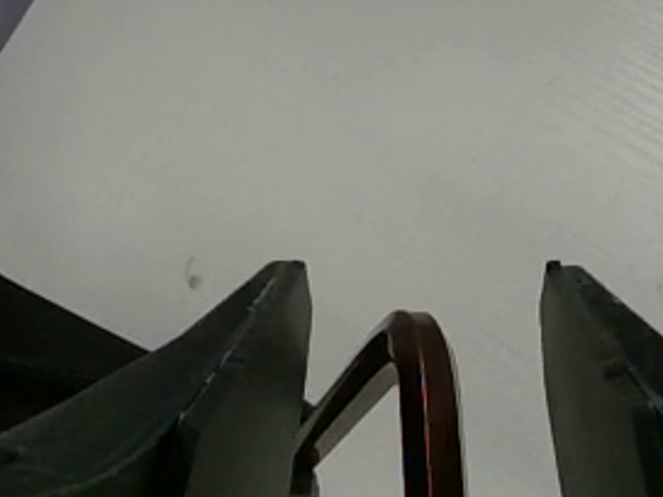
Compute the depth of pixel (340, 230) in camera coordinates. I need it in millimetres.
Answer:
467 millimetres
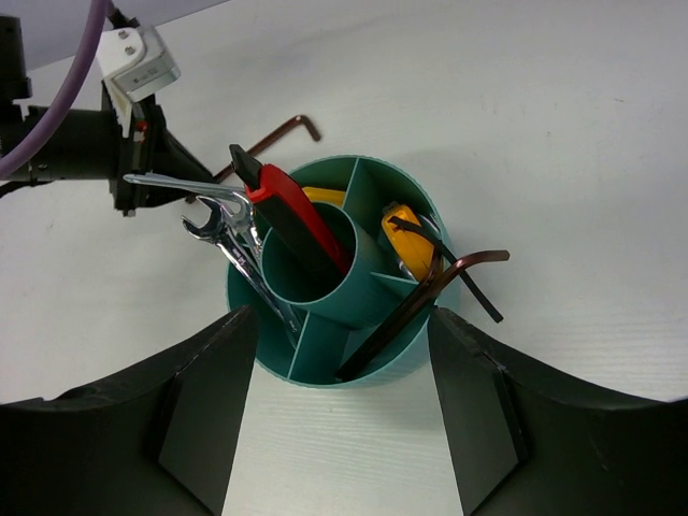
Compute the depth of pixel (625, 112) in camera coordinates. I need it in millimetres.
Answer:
308 millimetres
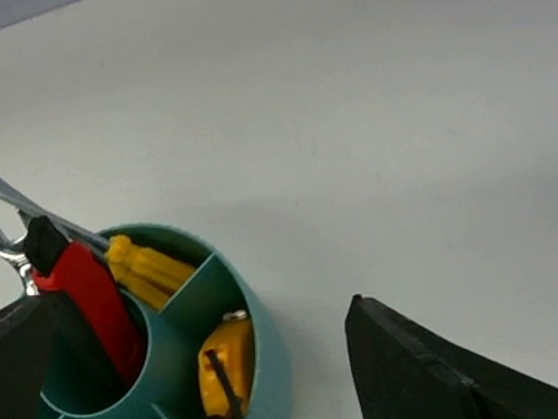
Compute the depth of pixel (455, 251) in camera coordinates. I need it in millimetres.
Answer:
362 millimetres
